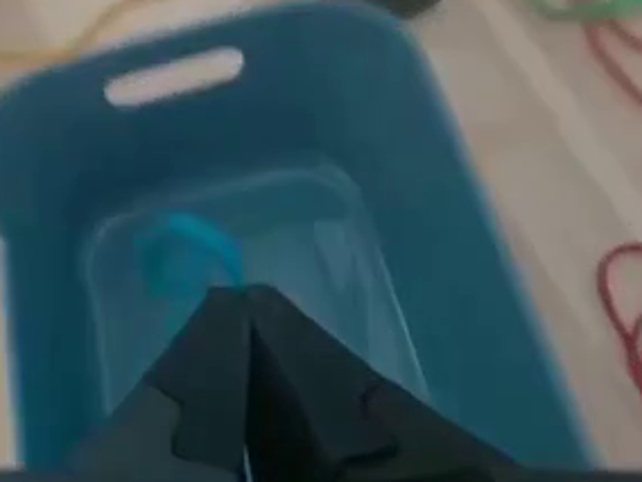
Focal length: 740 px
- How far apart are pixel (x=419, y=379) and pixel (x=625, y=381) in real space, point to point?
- That's roughly 0.065 m.
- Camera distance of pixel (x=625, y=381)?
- 0.263 m from the camera.
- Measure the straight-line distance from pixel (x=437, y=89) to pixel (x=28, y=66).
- Straight line: 0.200 m.
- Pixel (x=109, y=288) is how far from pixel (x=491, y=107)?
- Best guess: 0.165 m.
